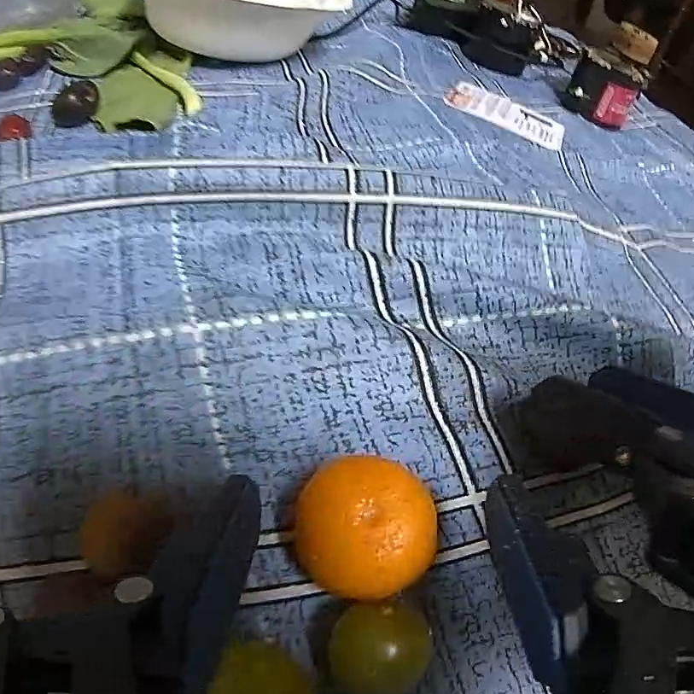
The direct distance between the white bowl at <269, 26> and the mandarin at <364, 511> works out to 27.6 centimeters.
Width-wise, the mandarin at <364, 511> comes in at 3.3 centimeters.
